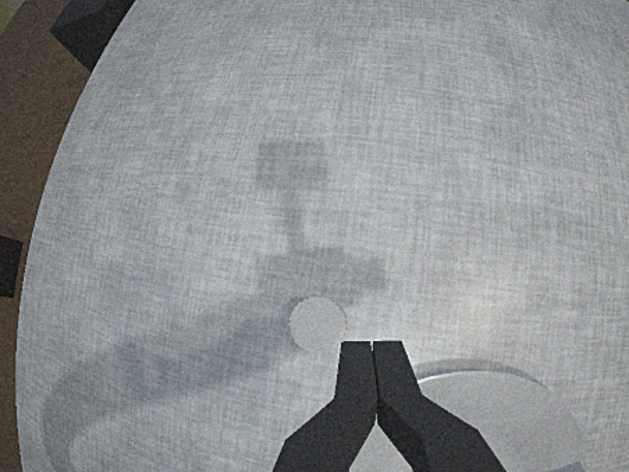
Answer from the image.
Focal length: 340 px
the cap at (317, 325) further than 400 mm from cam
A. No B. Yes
A
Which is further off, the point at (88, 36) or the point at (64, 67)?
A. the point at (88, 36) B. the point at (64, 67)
B
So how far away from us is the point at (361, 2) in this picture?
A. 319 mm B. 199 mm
A
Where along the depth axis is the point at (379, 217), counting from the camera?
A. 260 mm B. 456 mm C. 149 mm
A
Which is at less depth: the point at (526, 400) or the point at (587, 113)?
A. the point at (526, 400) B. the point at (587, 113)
A
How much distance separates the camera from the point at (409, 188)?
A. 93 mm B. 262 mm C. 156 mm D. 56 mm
B
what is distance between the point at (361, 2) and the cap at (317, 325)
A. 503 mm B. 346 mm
B
